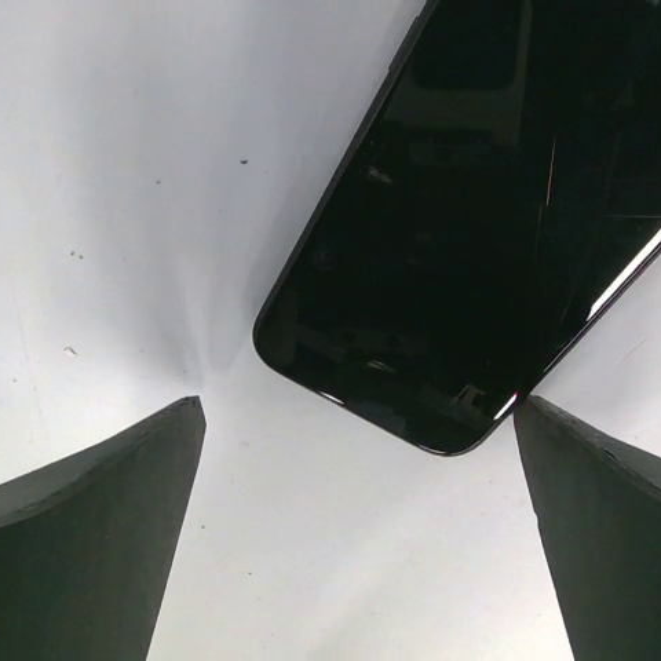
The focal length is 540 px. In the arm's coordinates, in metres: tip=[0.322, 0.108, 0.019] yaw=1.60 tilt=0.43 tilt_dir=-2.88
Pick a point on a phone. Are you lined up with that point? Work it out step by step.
Phone: pixel (541, 141)
Spot straight below the gripper: (358, 392)
Offset right in the picture: about 0.041 m
Offset up in the picture: about 0.068 m
Picture right, in the arm's axes = (cos(yaw), sin(yaw)) = (cos(1.60), sin(1.60)) = (-0.029, 1.000)
Picture up, in the arm's axes = (-sin(yaw), cos(yaw)) = (-1.000, -0.029)
Move = offset right * picture right + offset up * picture up = 0.041 * (-0.029, 1.000) + 0.068 * (-1.000, -0.029) = (-0.069, 0.039) m
Goal = tip + move = (0.322, 0.108) + (-0.069, 0.039) = (0.253, 0.147) m
Length of the move = sqrt((-0.069)^2 + 0.039^2) = 0.079 m
Lined up (within 0.02 m)? 0.079 >= 0.02, so no
